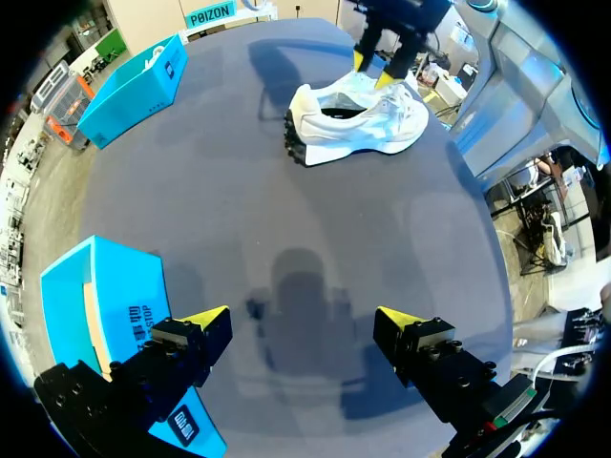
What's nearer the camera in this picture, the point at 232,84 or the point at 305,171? The point at 305,171.
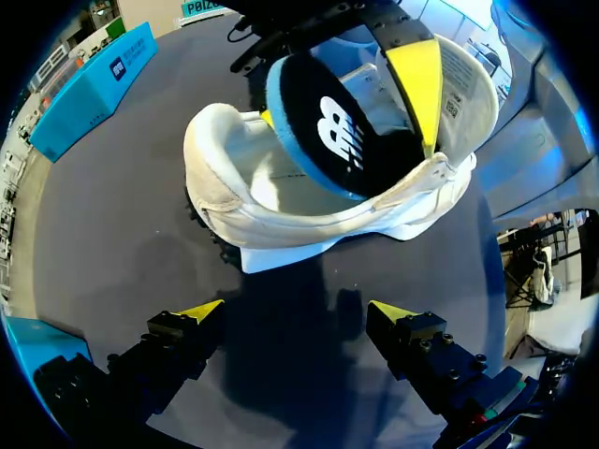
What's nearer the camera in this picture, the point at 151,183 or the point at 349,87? The point at 349,87.
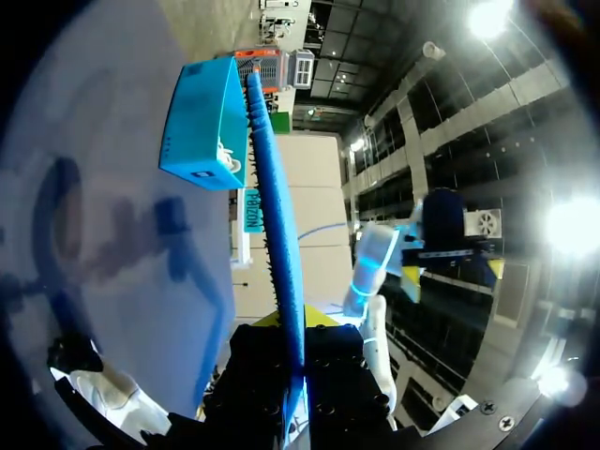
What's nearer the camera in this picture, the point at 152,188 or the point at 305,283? The point at 152,188.
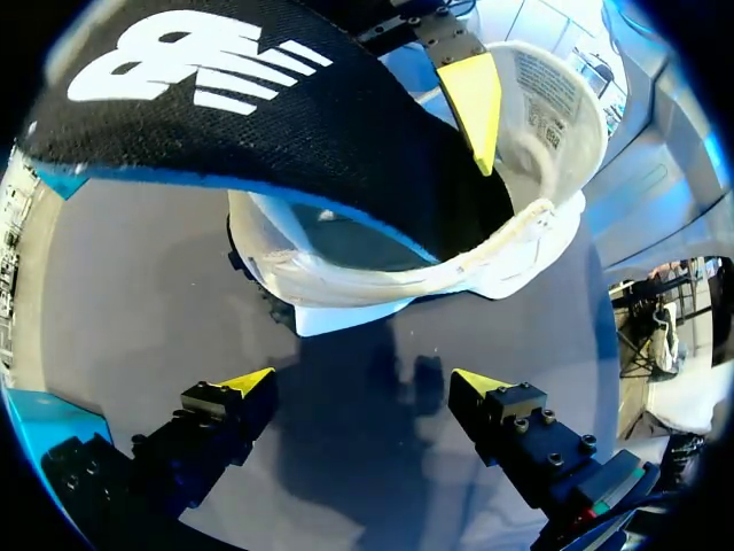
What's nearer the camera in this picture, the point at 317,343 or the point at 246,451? The point at 246,451.
